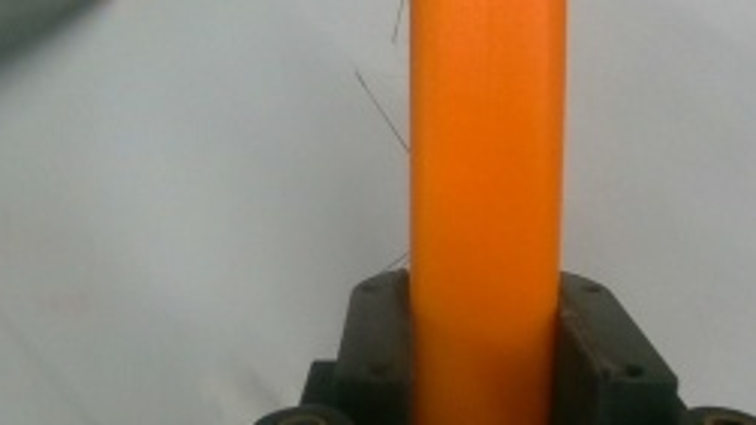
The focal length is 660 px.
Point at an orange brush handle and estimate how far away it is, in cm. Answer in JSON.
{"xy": [486, 10], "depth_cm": 8.5}
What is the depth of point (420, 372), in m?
0.09
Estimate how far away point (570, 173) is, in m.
0.22
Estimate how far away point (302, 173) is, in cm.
23.0
